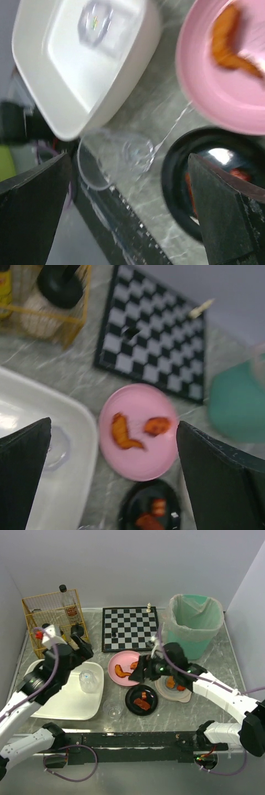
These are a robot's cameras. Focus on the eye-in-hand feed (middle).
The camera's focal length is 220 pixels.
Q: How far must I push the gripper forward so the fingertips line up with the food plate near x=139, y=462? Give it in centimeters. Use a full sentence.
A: Measured along the approach axis, the fingertips are short of the food plate near x=139, y=462 by 10.5 centimeters.
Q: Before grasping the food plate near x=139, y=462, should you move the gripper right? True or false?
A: true
